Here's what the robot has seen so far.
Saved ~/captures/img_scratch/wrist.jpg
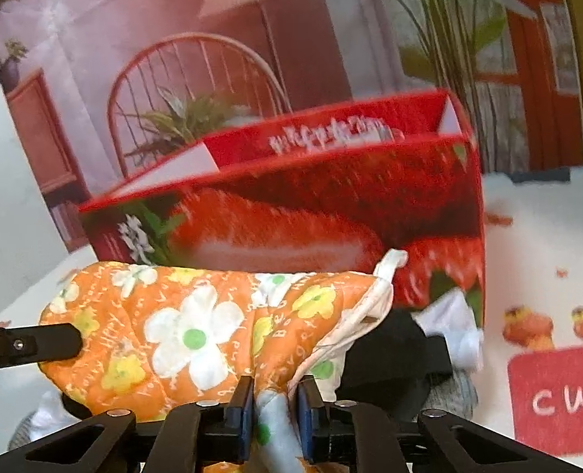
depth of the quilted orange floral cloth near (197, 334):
17 cm
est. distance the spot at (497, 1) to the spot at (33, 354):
71 cm
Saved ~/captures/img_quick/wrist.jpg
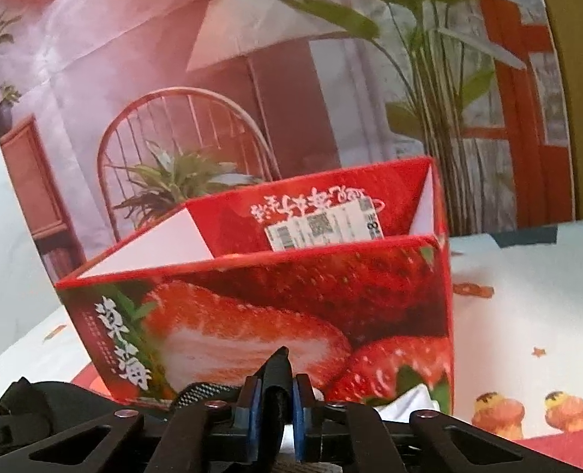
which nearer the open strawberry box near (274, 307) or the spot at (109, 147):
The open strawberry box near (274, 307)
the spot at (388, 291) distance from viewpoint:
21 cm
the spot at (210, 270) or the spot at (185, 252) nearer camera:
The spot at (210, 270)
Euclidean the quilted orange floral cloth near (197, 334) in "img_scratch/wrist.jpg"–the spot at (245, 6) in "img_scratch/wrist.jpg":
65 cm
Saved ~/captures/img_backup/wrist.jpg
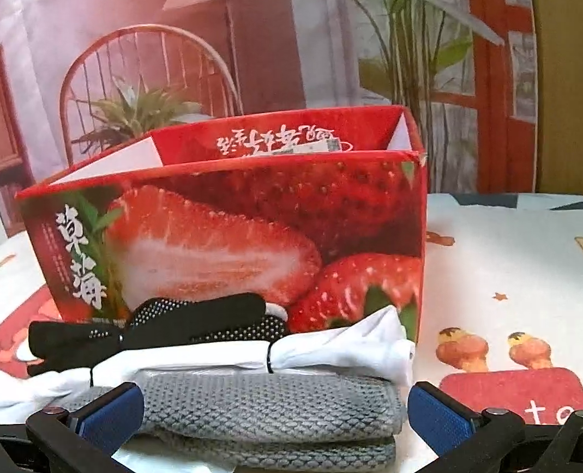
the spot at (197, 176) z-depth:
24 cm
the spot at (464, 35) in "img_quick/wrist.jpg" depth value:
54 cm
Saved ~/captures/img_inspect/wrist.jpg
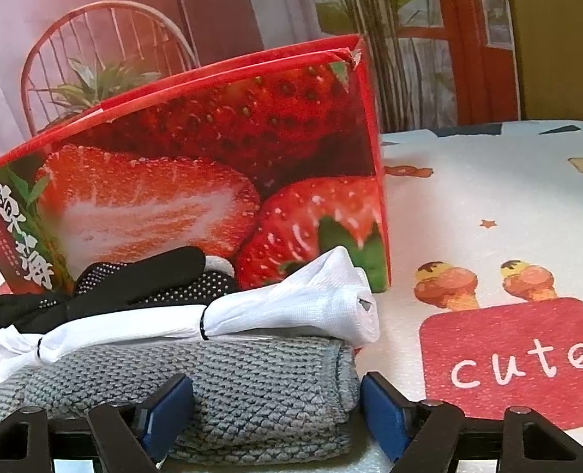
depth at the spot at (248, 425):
12 cm
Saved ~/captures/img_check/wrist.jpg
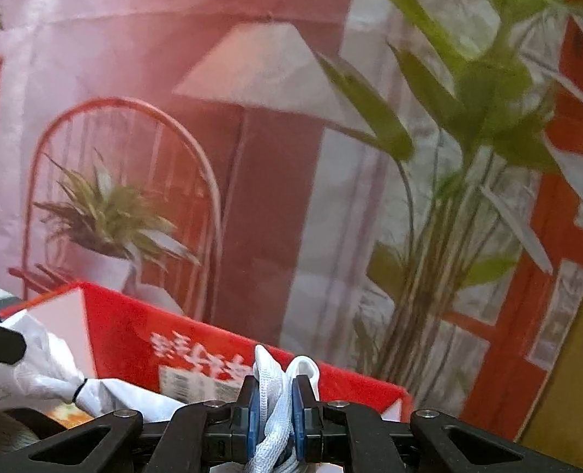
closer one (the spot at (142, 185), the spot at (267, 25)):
The spot at (267, 25)
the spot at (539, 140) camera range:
44 cm
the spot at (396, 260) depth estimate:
52 cm
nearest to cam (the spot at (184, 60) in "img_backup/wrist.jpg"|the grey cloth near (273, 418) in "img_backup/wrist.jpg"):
The grey cloth near (273, 418) in "img_backup/wrist.jpg"
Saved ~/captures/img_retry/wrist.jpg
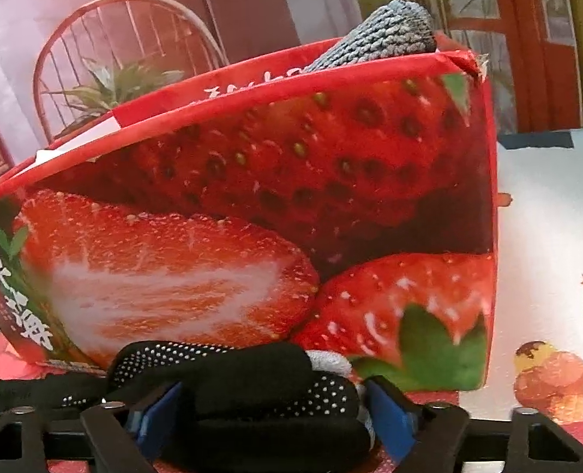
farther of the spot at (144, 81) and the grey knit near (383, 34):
The spot at (144, 81)
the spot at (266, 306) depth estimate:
15 cm
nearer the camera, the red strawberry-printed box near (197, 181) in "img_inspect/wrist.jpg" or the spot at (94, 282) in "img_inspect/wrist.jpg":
The red strawberry-printed box near (197, 181) in "img_inspect/wrist.jpg"
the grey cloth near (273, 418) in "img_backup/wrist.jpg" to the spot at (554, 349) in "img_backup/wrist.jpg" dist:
20 cm
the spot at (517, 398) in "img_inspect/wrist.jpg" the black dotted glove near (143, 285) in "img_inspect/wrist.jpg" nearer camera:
The spot at (517, 398) in "img_inspect/wrist.jpg"
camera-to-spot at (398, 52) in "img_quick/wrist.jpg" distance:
59 cm
